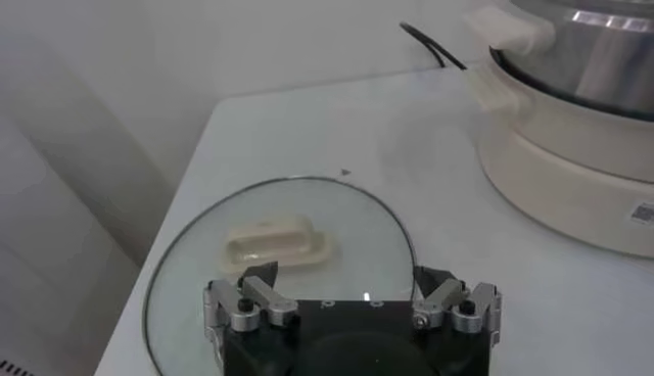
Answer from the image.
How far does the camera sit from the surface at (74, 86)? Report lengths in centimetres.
62.3
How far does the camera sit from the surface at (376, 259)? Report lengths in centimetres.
35.5
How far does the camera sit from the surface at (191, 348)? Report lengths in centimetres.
30.3
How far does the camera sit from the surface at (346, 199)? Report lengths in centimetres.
42.5
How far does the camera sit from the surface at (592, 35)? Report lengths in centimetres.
24.4
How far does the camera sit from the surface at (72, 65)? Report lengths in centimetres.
59.9
